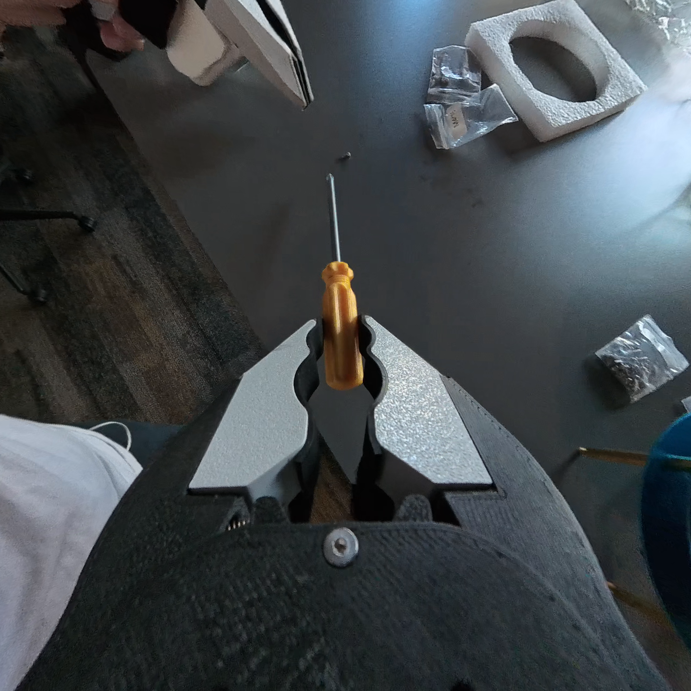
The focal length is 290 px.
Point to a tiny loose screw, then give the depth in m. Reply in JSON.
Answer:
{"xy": [346, 155], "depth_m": 0.210}

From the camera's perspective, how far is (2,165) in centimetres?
125.2

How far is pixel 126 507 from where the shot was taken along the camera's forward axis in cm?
6.0

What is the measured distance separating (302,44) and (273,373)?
11.14 inches

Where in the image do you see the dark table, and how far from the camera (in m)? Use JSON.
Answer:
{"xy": [486, 261], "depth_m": 0.203}

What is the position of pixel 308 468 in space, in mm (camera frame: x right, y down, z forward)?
(-10, 32, 75)

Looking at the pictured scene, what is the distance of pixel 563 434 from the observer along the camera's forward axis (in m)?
0.180

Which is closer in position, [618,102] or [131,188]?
[618,102]

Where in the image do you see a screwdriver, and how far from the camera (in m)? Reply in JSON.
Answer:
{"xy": [338, 295], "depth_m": 0.146}

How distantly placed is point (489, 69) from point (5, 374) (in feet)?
5.942

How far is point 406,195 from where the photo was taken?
0.208 m

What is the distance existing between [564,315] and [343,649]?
230mm

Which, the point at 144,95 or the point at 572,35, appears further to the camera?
the point at 572,35

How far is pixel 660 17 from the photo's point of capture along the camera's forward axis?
28.7 centimetres

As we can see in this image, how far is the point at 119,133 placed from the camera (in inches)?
59.11

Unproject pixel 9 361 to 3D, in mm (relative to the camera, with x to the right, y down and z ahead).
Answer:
(-1384, 65, 1196)

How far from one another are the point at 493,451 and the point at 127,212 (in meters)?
1.854

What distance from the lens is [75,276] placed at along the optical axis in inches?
51.30

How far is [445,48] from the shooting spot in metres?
0.243

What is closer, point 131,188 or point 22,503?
point 22,503
